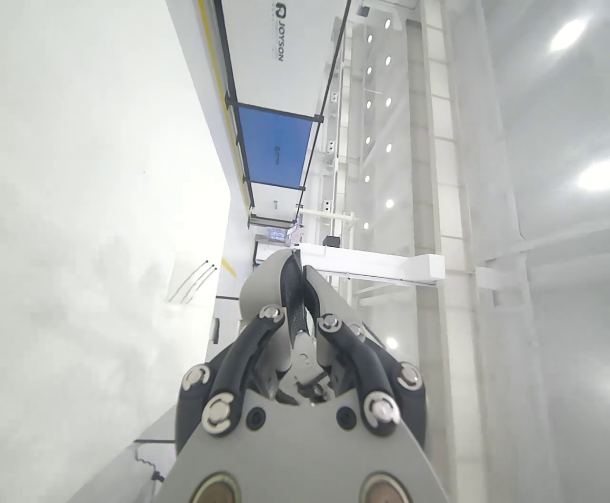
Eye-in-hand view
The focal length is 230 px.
Find the depth of the point at (402,143). Answer in a sentence. Answer: It's roughly 4.63m from the lens.
Find the depth of the point at (435,366). Answer in a sentence. Answer: It's roughly 3.18m from the lens.
Find the depth of the point at (399,263). Answer in a sentence. Answer: It's roughly 3.50m from the lens.
Find the depth of the point at (253,103). Answer in a sentence. Answer: It's roughly 2.18m from the lens.
Find the depth of the point at (431,24). Answer in a sentence. Answer: It's roughly 4.04m from the lens.
Find the depth of the point at (276,123). Answer in a sentence. Answer: It's roughly 2.40m from the lens.
